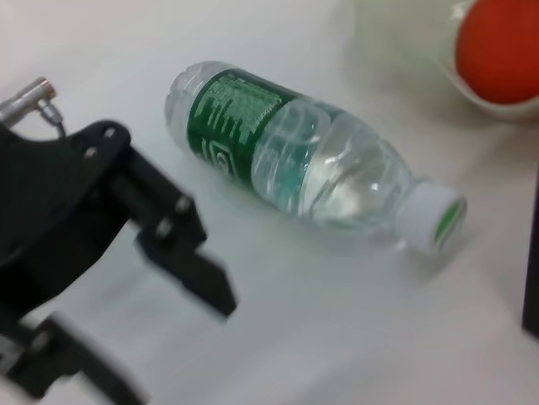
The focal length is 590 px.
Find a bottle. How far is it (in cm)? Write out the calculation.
Location: (310, 159)
Edge pixels: (290, 215), (336, 107)
Size in the image = √((336 - 290)² + (215 - 107)²) = 117 px
Actual size ≈ 5.8 cm
Distance = focal length × actual size / size in the image = 590 × 5.8 / 117 = 29.2 cm
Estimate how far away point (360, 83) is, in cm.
37.8
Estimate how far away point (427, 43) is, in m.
0.37
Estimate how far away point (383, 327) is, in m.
0.27
